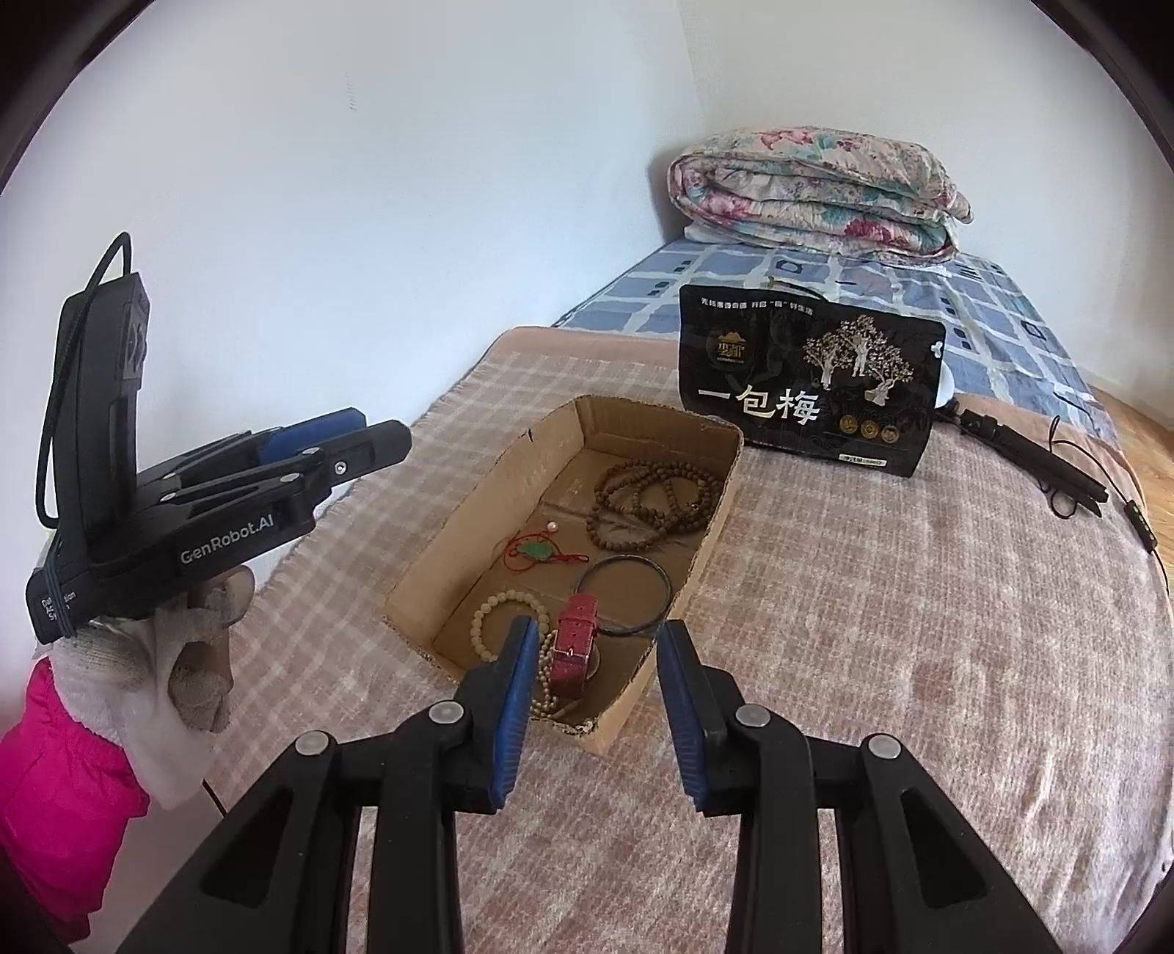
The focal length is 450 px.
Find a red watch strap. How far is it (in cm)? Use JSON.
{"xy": [576, 645], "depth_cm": 24.1}
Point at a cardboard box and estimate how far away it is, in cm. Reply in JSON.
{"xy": [469, 546], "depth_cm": 34.6}
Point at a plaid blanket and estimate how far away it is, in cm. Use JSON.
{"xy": [844, 588], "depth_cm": 29.3}
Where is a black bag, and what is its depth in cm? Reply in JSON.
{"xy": [807, 381], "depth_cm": 35.1}
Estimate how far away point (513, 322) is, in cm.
68.4
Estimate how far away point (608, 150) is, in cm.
73.4
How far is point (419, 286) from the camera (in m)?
0.506
